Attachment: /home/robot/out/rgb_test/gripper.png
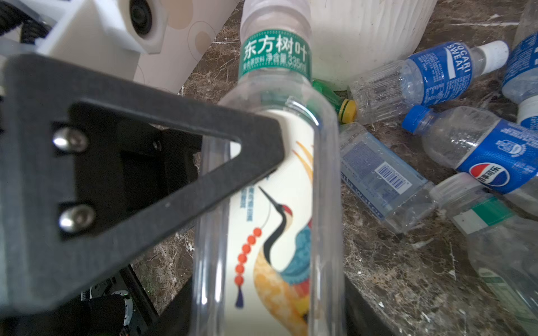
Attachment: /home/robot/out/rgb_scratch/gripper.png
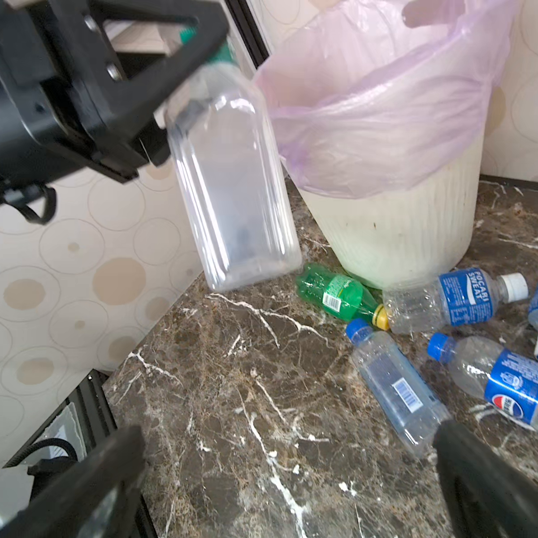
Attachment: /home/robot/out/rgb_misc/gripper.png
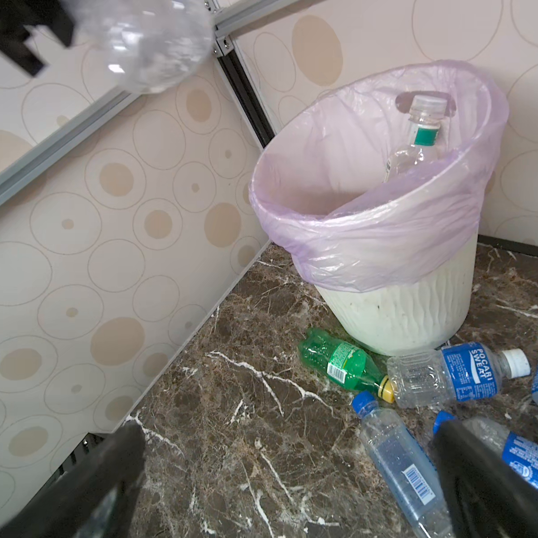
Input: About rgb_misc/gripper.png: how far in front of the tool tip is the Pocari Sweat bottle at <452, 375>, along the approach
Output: 211 mm
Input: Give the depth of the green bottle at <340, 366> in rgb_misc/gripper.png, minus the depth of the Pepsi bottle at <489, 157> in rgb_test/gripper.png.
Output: 264 mm
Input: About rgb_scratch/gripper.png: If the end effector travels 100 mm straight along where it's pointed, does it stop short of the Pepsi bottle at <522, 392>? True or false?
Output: true
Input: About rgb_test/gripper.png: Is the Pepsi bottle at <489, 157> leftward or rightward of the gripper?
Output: right
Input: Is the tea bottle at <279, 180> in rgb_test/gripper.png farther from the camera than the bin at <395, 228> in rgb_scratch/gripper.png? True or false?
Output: false
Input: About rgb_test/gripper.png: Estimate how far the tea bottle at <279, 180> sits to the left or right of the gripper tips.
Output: right: 5 mm
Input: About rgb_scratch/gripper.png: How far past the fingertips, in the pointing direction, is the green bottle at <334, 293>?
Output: 314 mm
